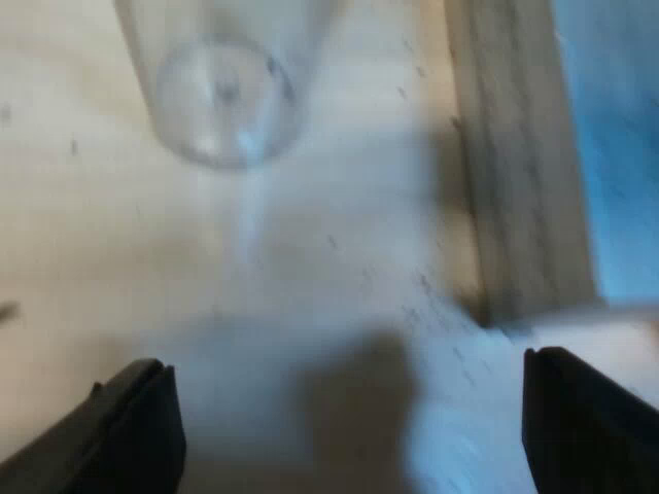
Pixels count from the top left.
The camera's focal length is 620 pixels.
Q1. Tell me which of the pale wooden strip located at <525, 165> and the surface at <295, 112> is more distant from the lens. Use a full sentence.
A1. Checking the pale wooden strip located at <525, 165> against the surface at <295, 112>, the farther from the camera turns out to be the surface at <295, 112>.

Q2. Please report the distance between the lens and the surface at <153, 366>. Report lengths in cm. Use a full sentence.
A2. From the viewpoint of this photo, the surface at <153, 366> is 11.2cm away.

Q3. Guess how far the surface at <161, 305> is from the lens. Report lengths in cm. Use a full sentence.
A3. The distance between the lens and the surface at <161, 305> is 15.4cm.

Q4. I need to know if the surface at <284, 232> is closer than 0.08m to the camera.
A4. no

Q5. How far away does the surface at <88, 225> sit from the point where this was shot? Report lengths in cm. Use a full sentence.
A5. Seen from the camera, the surface at <88, 225> lies at a depth of 15.5cm.

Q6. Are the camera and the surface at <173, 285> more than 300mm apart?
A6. no

